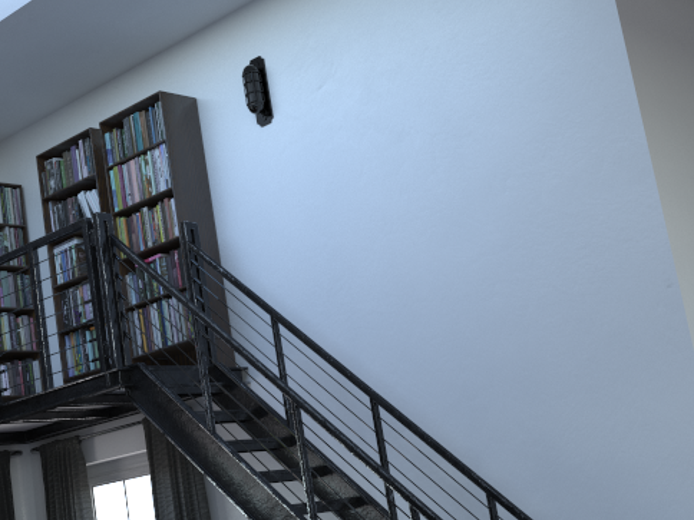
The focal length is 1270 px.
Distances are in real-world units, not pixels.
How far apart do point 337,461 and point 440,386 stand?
77cm

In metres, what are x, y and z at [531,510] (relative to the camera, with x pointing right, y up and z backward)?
(0.83, -1.14, -5.86)

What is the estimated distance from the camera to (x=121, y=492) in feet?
25.8

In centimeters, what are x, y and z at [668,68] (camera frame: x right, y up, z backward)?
(146, 88, -600)

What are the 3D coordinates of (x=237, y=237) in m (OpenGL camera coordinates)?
(-0.62, 0.13, -7.14)

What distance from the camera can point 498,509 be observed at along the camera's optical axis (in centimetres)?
597

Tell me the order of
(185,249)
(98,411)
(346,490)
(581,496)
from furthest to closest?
(98,411) → (185,249) → (346,490) → (581,496)

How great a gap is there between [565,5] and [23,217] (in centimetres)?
411

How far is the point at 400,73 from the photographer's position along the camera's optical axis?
6.47 meters

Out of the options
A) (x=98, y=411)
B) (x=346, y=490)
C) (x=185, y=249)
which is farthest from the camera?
(x=98, y=411)

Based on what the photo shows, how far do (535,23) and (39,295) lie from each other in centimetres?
296

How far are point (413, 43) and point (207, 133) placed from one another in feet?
4.92

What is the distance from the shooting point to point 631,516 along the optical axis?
5.55 metres

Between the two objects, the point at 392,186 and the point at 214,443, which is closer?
the point at 214,443

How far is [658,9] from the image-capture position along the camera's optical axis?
6089 mm

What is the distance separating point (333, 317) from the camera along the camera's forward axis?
6.66 metres

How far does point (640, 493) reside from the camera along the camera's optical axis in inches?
218

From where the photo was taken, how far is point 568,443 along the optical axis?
18.9 ft

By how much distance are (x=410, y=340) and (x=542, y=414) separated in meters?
0.81

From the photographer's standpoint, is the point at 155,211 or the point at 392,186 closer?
the point at 392,186

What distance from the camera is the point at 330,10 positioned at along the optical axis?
6.80 metres

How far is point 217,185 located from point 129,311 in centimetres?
89

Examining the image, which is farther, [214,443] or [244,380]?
[244,380]
